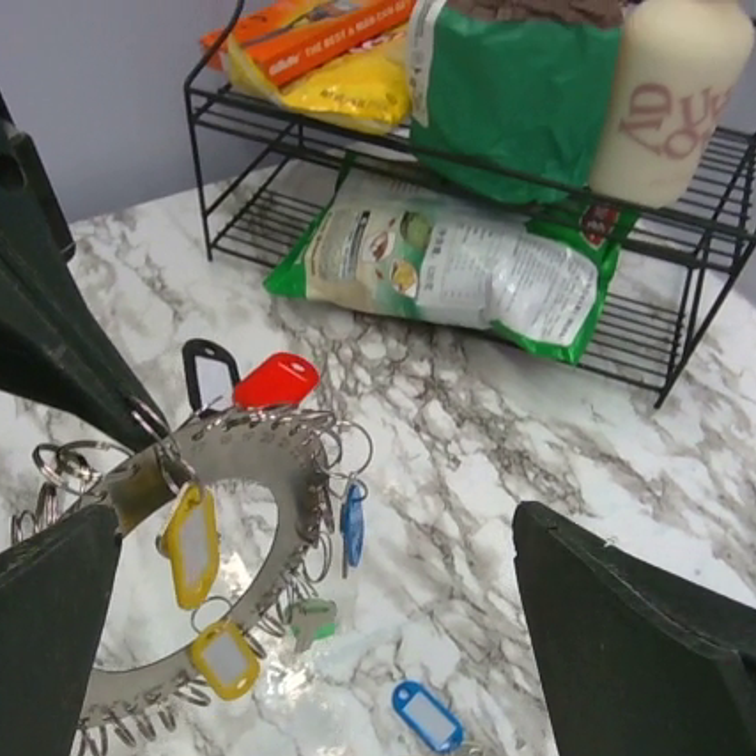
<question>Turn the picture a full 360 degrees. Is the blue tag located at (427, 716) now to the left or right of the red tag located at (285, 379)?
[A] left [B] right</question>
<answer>[B] right</answer>
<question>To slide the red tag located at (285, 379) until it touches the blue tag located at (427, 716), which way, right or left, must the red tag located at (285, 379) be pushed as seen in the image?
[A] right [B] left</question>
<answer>[A] right</answer>
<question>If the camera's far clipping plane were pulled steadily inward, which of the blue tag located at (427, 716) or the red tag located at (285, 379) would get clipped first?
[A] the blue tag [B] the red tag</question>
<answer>[A] the blue tag</answer>
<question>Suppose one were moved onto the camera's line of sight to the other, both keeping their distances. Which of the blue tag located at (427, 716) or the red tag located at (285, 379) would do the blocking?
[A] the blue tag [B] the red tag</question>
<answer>[B] the red tag</answer>
